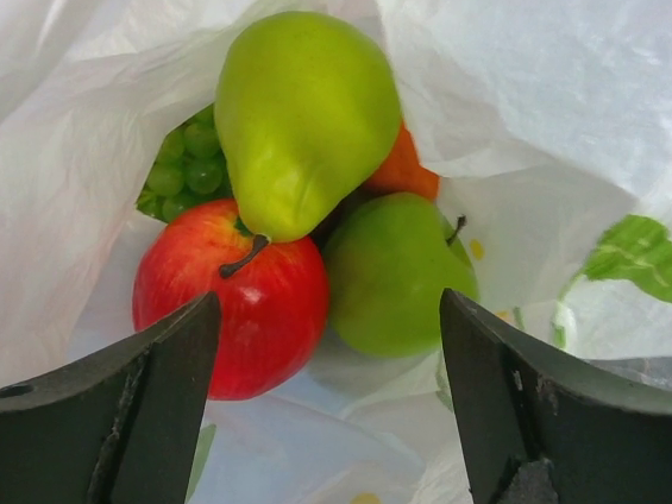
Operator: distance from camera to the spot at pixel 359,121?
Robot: 165 mm
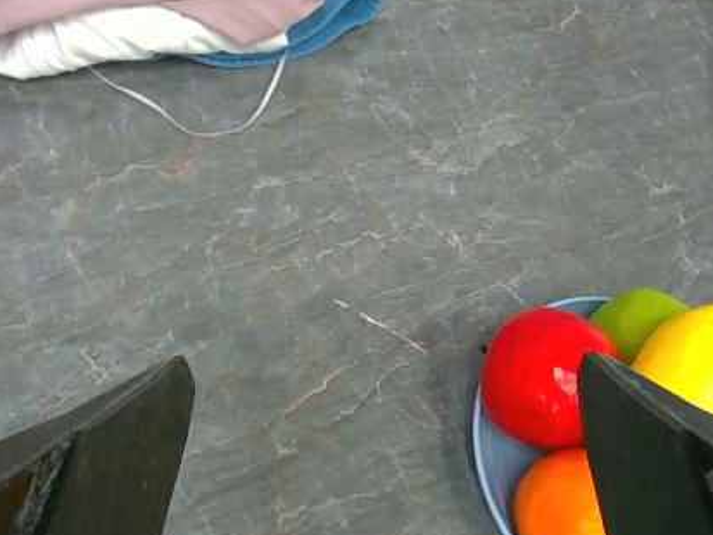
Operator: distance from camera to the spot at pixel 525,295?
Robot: 465 mm
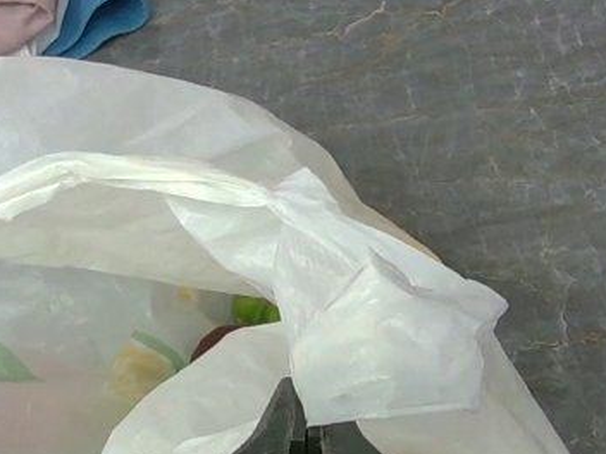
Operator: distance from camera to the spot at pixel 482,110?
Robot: 483 mm
